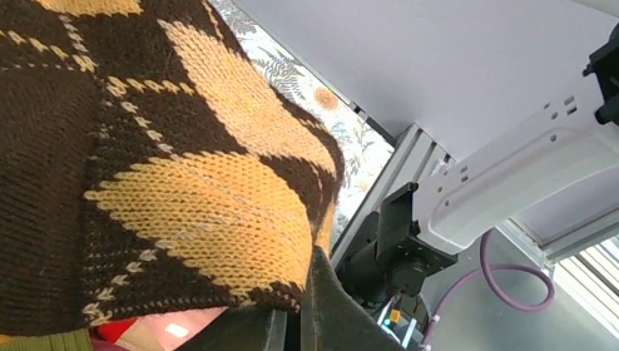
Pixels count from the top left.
**Determine whether the point at (28, 226) or the point at (450, 87) is closer to the camera.**
point at (28, 226)

**From the camera's point of view, is the point at (579, 123) or the point at (204, 194) farther away?**
point at (579, 123)

**How much greater is the camera distance to the point at (569, 65) than to the point at (618, 74) in mm?**
336

**Give the 3D distance separating the point at (579, 123) and the point at (28, 226). [mm]**
382

**Distance of the point at (495, 124) from the lens in mm?**
797

**How long would a straight line from the point at (204, 194) to the point at (450, 87) be in mm?**
743

